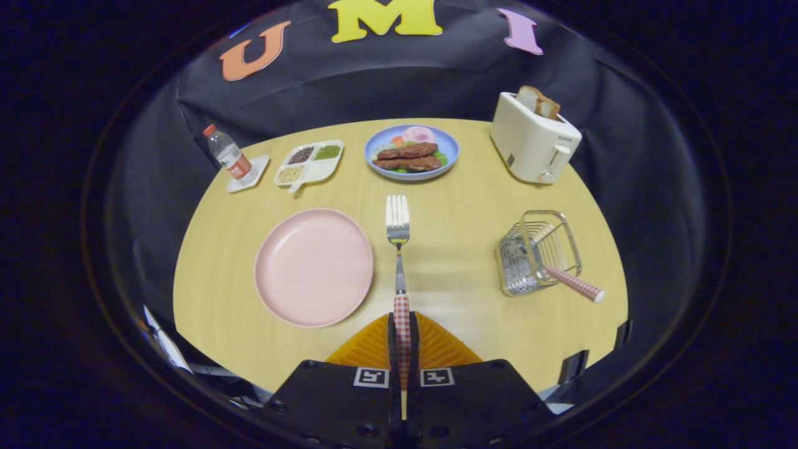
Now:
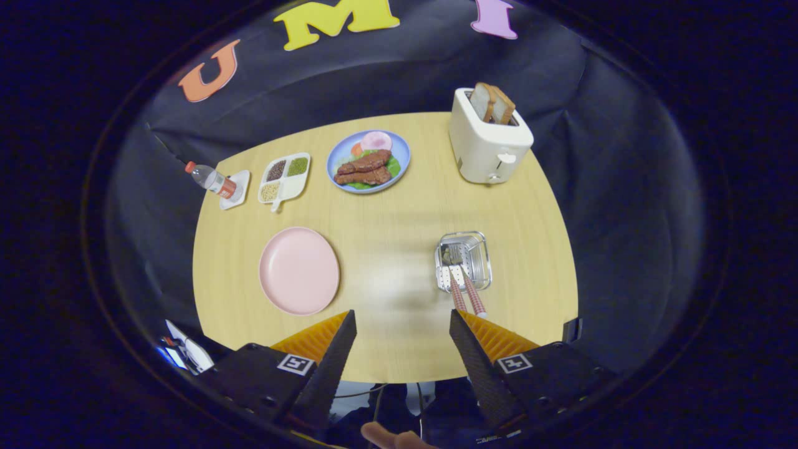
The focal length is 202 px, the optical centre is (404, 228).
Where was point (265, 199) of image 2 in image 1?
[283, 181]
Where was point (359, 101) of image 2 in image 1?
[397, 103]
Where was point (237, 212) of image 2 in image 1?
[245, 196]
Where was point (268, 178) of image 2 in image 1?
[290, 162]
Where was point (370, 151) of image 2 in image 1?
[413, 142]
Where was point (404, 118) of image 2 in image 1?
[442, 121]
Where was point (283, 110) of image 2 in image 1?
[317, 102]
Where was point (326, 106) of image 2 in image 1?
[363, 104]
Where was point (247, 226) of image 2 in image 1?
[253, 209]
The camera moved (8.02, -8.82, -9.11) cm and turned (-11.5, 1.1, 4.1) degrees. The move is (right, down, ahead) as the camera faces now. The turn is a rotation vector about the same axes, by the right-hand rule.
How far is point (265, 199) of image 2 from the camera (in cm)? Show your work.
In image 1: (283, 181)
Lens distortion: too large to triangulate
Estimated depth ≈ 44.3 cm
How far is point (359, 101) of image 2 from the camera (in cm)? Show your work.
In image 1: (397, 103)
Lens distortion: too large to triangulate
Estimated depth ≈ 53.2 cm
